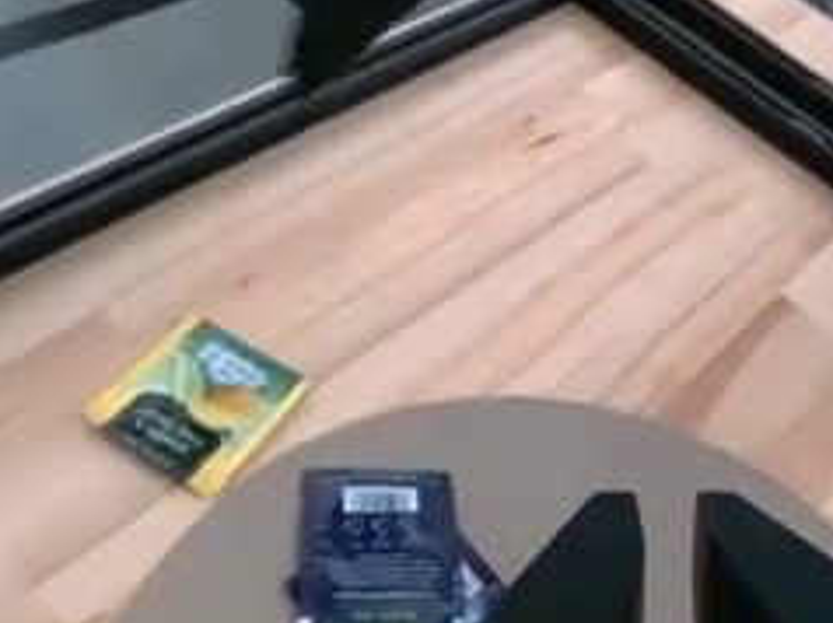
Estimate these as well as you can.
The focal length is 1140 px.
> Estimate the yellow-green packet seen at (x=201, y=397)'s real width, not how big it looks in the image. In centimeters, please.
About 6.4 cm across.
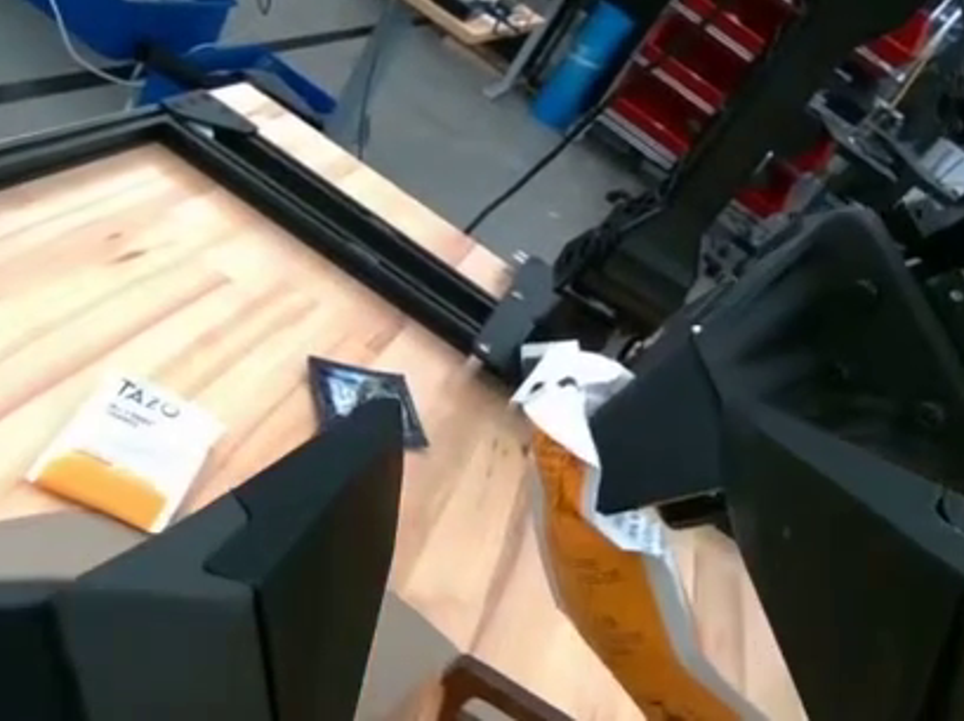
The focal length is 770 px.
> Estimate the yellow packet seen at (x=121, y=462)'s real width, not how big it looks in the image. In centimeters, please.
About 6.7 cm across.
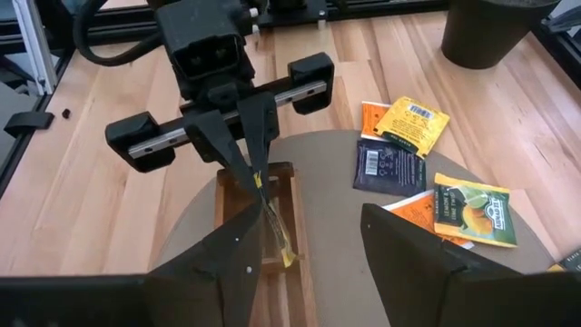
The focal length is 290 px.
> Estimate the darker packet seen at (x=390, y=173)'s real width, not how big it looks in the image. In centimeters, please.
About 7.3 cm across.
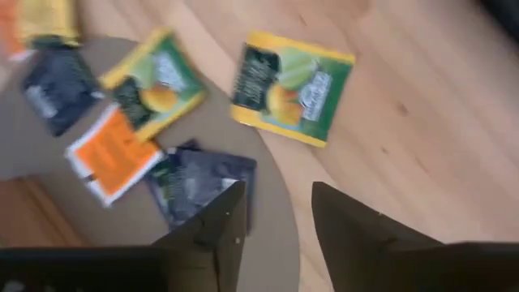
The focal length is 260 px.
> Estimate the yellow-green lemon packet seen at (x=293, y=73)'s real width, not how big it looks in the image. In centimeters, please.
About 7.3 cm across.
